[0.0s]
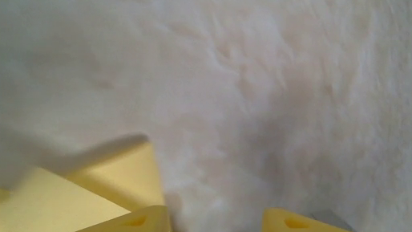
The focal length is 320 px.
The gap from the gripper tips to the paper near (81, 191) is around 73mm.
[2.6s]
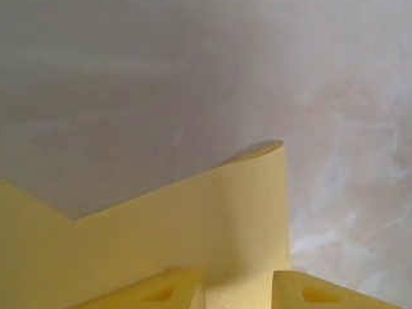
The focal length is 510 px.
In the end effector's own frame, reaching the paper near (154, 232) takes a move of 14mm left, 15mm up and 1mm back.
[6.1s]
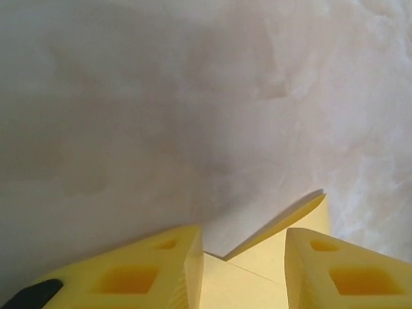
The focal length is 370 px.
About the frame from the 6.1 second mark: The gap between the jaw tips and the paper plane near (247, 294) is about 27mm.
